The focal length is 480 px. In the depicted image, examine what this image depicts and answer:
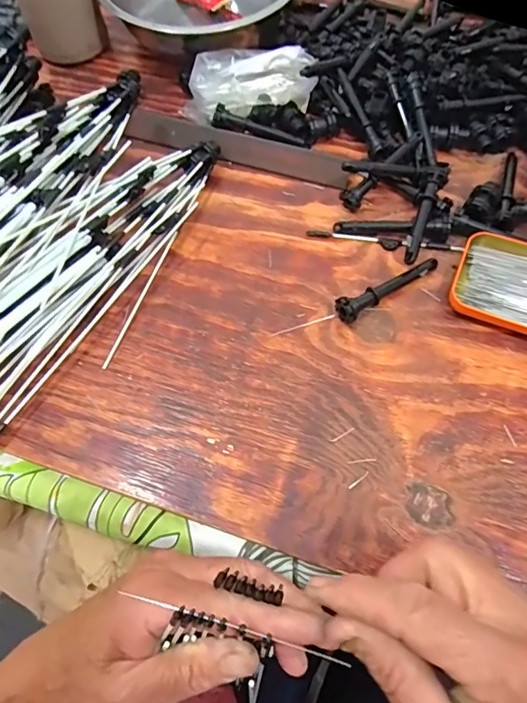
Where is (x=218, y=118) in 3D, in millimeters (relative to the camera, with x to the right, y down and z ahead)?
(-44, -224, 462)

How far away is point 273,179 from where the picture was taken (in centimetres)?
45.7

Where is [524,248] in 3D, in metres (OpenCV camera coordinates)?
(0.210, -0.083, 0.386)

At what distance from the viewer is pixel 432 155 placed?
0.443 metres

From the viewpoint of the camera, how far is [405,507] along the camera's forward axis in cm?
31.5

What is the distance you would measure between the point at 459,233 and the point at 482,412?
0.157 m

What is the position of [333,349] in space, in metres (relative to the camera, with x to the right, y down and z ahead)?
(0.054, -0.001, 0.370)

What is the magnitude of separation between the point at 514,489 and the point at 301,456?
0.467ft

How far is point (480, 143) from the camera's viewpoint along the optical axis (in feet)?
1.468

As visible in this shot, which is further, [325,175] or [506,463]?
[325,175]

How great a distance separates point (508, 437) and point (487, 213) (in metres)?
0.190

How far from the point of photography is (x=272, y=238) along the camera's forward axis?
419 mm

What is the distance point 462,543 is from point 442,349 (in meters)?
0.138

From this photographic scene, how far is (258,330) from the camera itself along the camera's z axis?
1.249 ft

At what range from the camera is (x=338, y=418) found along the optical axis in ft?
1.127

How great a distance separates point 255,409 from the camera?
351mm

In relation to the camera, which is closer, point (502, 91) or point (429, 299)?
point (429, 299)

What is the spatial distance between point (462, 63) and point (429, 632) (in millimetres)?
534

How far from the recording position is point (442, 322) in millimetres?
376

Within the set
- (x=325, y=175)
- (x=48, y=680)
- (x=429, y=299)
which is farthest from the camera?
(x=325, y=175)

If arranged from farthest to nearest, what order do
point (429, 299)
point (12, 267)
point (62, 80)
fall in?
1. point (62, 80)
2. point (429, 299)
3. point (12, 267)

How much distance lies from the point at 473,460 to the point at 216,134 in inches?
14.60

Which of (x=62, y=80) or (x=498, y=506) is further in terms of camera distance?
(x=62, y=80)
